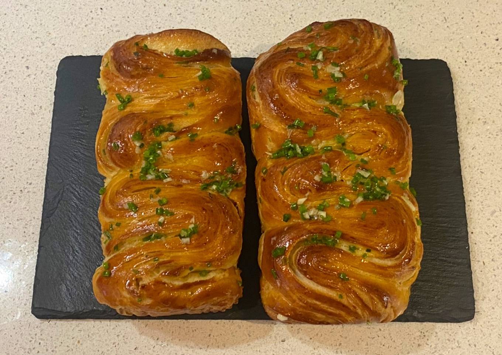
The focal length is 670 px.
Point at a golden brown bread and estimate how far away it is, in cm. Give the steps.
Pixel: (334, 177)
Edges: (327, 22), (340, 322)
Apparent span = √((340 - 327)² + (322 - 22)²) = 300 px
Physical span ≈ 22.0 cm
Depth = focal length × physical span / apparent span = 670 × 22.0 / 300 = 49.1 cm
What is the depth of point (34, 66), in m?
0.619
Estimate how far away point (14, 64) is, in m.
0.621
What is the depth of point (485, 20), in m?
0.631
